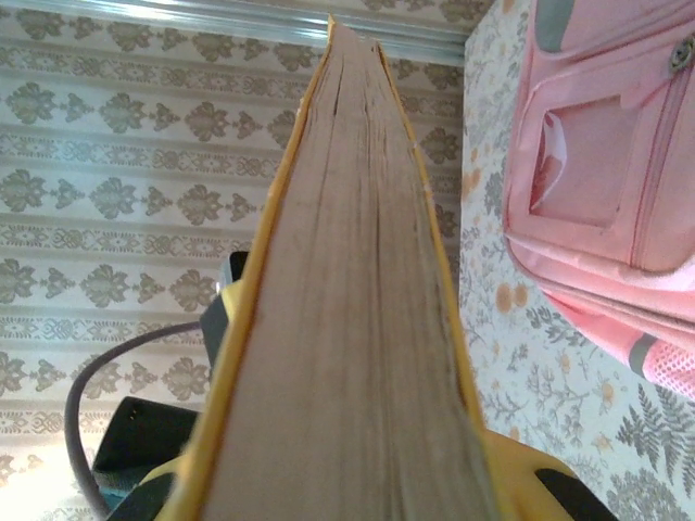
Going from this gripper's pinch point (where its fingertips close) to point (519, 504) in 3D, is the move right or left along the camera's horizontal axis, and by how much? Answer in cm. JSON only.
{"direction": "right", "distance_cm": 2.1}

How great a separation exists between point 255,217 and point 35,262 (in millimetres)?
346

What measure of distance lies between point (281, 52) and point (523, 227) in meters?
0.611

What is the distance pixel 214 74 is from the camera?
0.713 meters

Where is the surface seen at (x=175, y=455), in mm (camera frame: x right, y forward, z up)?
(-103, 248, -115)

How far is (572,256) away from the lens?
23.7 cm

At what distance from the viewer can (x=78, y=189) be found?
669 millimetres

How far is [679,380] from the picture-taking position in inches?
8.93

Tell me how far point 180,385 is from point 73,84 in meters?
0.518

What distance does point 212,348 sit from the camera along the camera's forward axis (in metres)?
0.193

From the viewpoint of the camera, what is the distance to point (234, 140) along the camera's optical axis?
71.2 cm

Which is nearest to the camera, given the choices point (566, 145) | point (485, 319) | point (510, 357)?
point (566, 145)

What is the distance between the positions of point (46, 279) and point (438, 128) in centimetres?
69.7

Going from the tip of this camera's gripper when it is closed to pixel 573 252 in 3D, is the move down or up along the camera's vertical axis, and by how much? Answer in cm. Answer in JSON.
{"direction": "up", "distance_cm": 4.0}

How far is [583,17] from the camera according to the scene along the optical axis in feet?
0.801

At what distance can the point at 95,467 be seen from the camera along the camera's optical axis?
0.764 ft

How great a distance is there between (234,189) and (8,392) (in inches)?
18.21

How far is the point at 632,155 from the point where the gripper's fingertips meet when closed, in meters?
0.191

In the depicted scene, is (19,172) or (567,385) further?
(19,172)

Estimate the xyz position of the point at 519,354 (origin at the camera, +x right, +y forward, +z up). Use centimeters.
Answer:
(19.8, 49.6, -11.1)

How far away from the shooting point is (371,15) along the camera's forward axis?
2.332ft

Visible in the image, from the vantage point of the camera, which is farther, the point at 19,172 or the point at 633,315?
the point at 19,172

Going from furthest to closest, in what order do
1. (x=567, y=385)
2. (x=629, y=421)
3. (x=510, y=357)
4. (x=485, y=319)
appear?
(x=485, y=319)
(x=510, y=357)
(x=567, y=385)
(x=629, y=421)

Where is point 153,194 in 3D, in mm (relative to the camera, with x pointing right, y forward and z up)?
(-321, 686, 106)

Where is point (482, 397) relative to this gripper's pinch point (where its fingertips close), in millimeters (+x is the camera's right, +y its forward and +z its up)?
(180, 486, -153)

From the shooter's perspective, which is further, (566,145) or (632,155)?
(566,145)

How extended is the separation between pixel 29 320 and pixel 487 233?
703 millimetres
